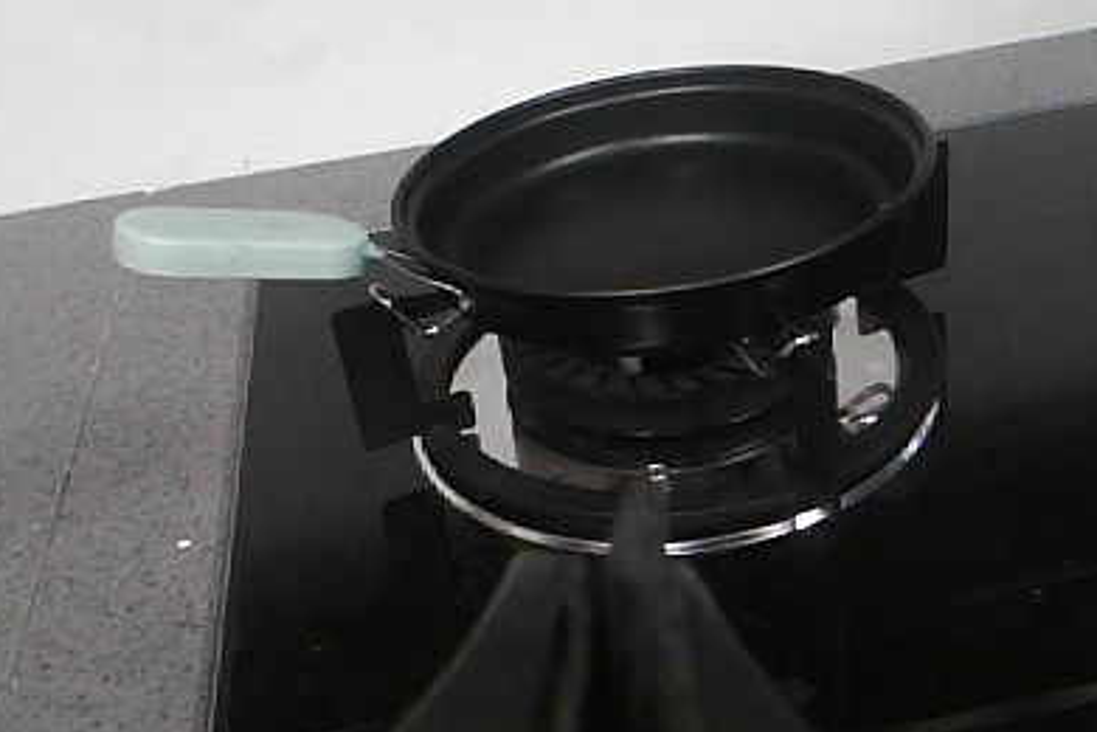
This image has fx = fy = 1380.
What's the end-to-end length of the pale-green handle?
[A] 63 mm [B] 230 mm [C] 121 mm [D] 33 mm
Answer: [A] 63 mm
Please tell me the depth of the pale-green handle as seen from the camera.
[A] 935 mm [B] 344 mm [C] 567 mm
Answer: [B] 344 mm
